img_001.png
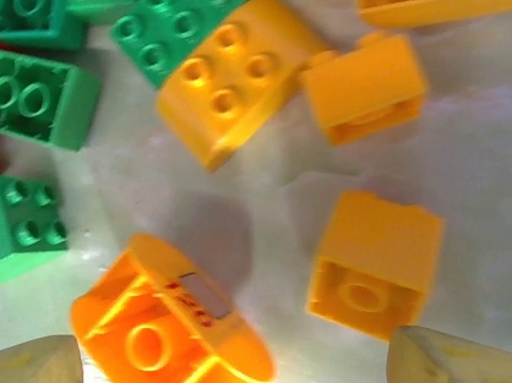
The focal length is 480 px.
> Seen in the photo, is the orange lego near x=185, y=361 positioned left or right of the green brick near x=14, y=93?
Right.
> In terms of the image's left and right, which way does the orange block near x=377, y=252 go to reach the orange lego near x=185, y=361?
Left.
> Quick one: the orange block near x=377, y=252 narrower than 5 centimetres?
Yes.
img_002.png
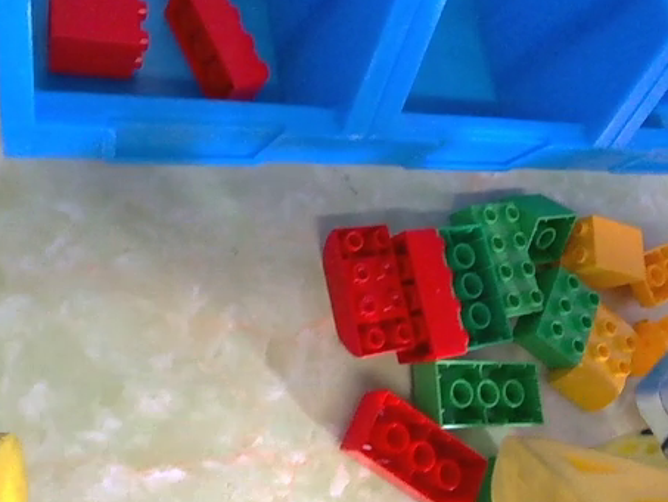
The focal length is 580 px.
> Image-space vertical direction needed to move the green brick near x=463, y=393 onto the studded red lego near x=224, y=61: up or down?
Up.
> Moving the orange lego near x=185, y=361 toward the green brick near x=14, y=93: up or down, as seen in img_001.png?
Up.
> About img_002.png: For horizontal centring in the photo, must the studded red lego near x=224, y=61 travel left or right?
Right.
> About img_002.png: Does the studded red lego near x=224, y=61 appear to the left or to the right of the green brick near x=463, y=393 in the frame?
Left.
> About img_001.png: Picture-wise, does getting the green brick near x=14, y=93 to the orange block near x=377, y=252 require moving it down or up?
Down.
